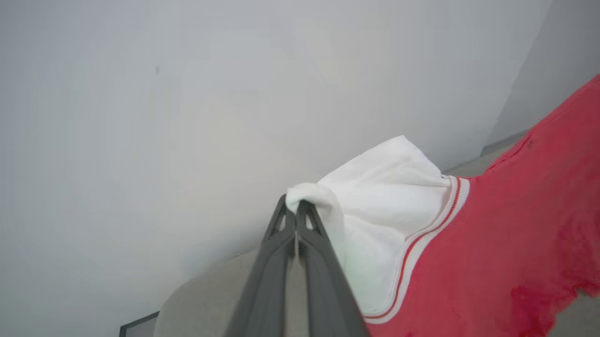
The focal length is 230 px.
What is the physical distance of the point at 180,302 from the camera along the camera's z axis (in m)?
0.412

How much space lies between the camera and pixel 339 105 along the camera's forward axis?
44.2 centimetres

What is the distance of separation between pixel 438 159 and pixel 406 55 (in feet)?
1.199

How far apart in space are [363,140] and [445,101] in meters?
0.207

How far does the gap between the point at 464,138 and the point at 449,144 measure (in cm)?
5.0

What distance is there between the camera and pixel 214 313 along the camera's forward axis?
384 mm

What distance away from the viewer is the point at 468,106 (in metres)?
0.545

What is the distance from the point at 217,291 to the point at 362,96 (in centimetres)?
45.7

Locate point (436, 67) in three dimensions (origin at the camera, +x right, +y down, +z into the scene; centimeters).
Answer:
(27.7, -19.3, 44.6)

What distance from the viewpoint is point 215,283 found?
42.2 centimetres

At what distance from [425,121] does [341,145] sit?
8.59 inches

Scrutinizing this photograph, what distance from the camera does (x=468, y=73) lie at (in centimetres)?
47.9

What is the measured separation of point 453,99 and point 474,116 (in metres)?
0.119

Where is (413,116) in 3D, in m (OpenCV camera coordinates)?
(0.263, -0.107, 0.513)

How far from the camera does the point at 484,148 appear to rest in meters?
0.688

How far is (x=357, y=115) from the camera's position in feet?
1.538

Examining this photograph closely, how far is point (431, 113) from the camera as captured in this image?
1.718ft

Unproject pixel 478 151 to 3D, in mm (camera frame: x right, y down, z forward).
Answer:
(563, -36, 692)
